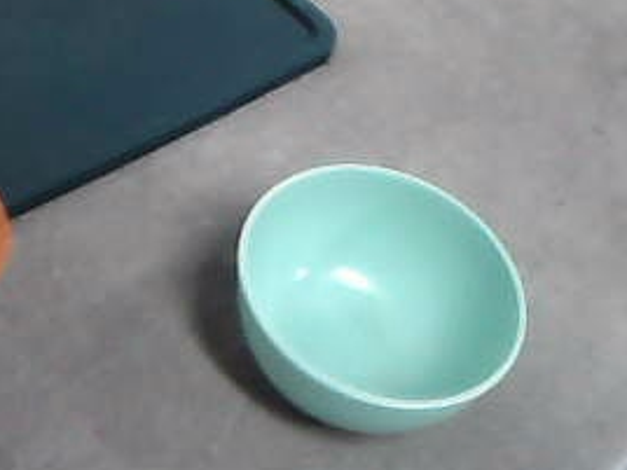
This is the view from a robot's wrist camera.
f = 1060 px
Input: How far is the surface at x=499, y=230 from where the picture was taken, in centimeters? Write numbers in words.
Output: fifty-four centimetres
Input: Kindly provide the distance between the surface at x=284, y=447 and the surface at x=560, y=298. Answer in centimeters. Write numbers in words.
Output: seventeen centimetres
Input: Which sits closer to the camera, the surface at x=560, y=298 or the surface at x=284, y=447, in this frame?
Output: the surface at x=284, y=447
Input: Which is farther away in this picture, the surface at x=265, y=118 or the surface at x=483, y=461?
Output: the surface at x=265, y=118
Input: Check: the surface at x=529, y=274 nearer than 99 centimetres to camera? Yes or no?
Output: yes
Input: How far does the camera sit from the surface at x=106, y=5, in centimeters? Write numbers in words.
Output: fifty-seven centimetres
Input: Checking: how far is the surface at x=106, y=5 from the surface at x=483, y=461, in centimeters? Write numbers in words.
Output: thirty-one centimetres
